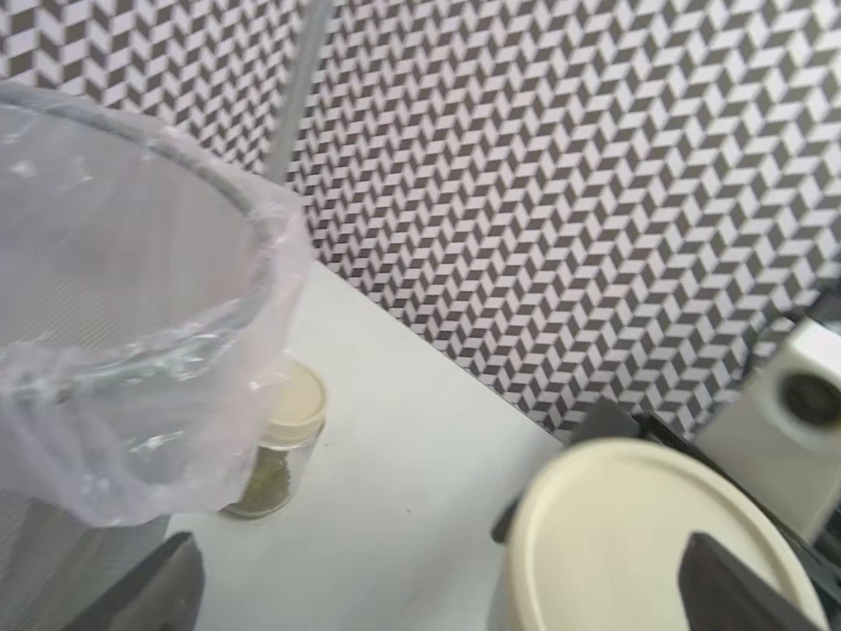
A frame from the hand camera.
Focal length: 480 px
Is the lid at (298,419) leftwards compared to the claw? Reply YES or NO.
YES
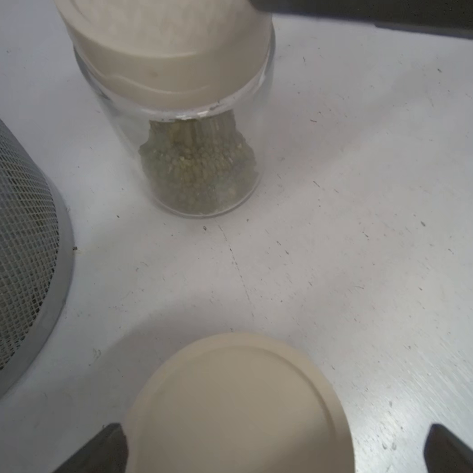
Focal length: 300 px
Is the lid at (170,37) leftwards compared to the claw? Reply YES or NO.
YES
